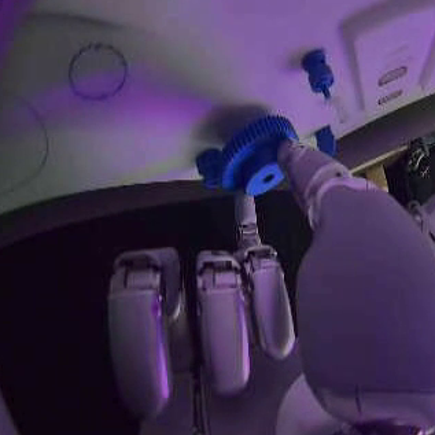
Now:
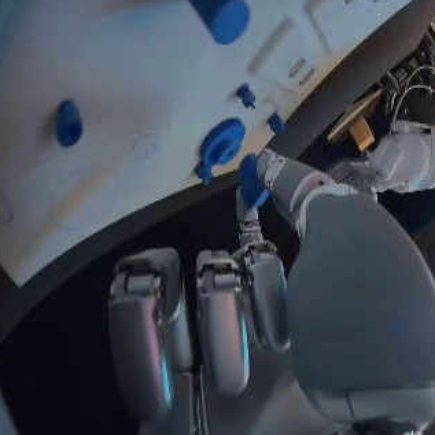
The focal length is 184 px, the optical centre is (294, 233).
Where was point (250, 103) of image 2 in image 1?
[323, 87]
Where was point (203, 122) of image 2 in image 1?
[232, 82]
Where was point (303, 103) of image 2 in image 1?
[358, 130]
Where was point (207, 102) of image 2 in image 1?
[253, 40]
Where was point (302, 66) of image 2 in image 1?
[395, 78]
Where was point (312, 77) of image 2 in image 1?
[389, 101]
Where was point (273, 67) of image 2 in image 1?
[373, 51]
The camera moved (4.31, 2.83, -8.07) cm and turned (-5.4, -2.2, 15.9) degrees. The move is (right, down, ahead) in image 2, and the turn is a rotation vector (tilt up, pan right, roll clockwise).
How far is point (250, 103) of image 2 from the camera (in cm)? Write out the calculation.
Match in image 1: (323, 87)
Lens distortion: too large to triangulate
Estimated depth ~ 16.1 cm
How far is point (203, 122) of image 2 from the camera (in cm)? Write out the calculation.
Match in image 1: (232, 82)
Lens distortion: too large to triangulate
Estimated depth ~ 15.7 cm
